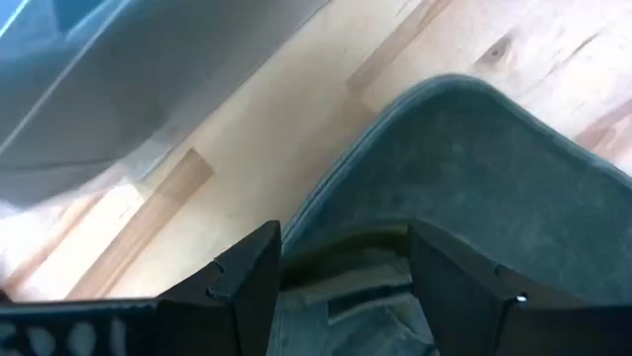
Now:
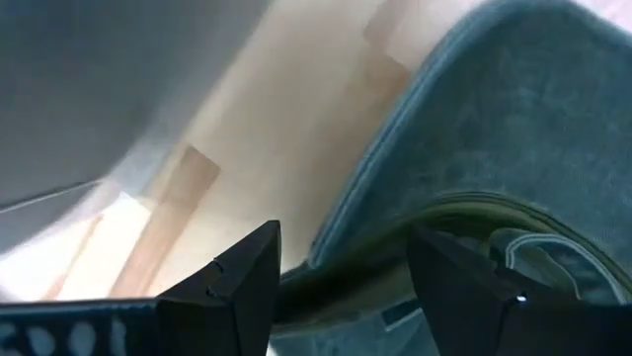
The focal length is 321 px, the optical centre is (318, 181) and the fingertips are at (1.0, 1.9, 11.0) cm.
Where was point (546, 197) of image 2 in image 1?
[468, 231]
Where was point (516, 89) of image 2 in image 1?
[451, 145]
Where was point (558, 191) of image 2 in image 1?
[477, 228]
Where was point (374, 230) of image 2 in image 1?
[329, 235]
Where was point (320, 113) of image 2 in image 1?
[301, 139]
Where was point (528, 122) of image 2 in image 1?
[458, 170]
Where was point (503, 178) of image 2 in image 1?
[435, 211]
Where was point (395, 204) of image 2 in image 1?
[348, 216]
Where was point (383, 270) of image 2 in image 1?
[339, 270]
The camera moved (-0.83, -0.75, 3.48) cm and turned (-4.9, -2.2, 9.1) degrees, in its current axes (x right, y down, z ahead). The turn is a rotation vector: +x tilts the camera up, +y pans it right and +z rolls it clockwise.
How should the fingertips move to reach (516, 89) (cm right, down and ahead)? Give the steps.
In image 1: (451, 145)
Lens distortion: small
Corrected for the turn = (451, 145) rotated by (4.9, 2.2, -9.1) degrees = (458, 94)
Parallax in x = 458 - 516 = -58 px
Pixels from centre = 458 - 318 = 140 px
Depth = (focal length * move right - pixels from centre * move ahead) / parallax = (321 * (-0.83) - 140 * 3.48) / (-58) = (-266.43 - 487.2) / (-58) = -753.63 / (-58) = 13.0 cm
Right of the camera = (x - centre x) * depth / focal length = (516 - 318) * 13.0 / 321 = 8.0 cm
Down from the camera = (y - centre y) * depth / focal length = (89 - 181) * 13.0 / 321 = -3.7 cm
From the fingertips = (right, down, depth) - fingertips = (8.0, -3.7, 13.0) - (1.0, 1.9, 11.0) = (7.0, -5.6, 2.0) cm
Between the fingers? no
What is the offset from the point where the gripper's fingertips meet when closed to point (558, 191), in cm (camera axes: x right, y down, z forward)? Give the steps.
In image 1: (477, 228)
Lens distortion: small
Corrected for the turn = (477, 228) rotated by (4.9, 2.2, -9.1) degrees = (495, 174)
Parallax in x = 495 - 558 = -63 px
Pixels from centre = 495 - 318 = 177 px
Depth = (focal length * move right - pixels from centre * move ahead) / parallax = (321 * (-0.83) - 177 * 3.48) / (-63) = (-266.43 - 615.96) / (-63) = -882.39 / (-63) = 14.0 cm
Right of the camera = (x - centre x) * depth / focal length = (558 - 318) * 14.0 / 321 = 10.5 cm
Down from the camera = (y - centre y) * depth / focal length = (191 - 181) * 14.0 / 321 = 0.4 cm
From the fingertips = (right, down, depth) - fingertips = (10.5, 0.4, 14.0) - (1.0, 1.9, 11.0) = (9.5, -1.5, 3.0) cm
Between the fingers? no
